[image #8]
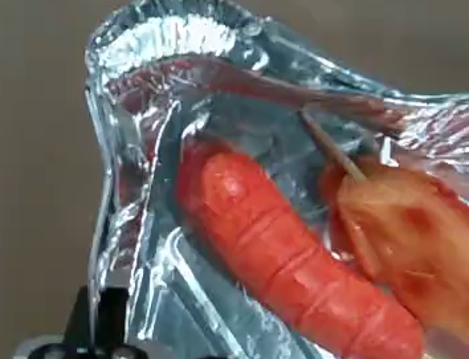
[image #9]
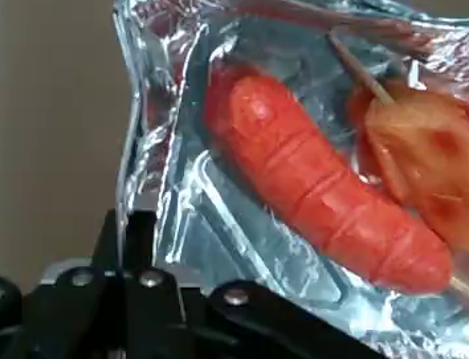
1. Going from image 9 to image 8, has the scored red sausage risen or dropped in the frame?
dropped
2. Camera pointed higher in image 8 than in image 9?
yes
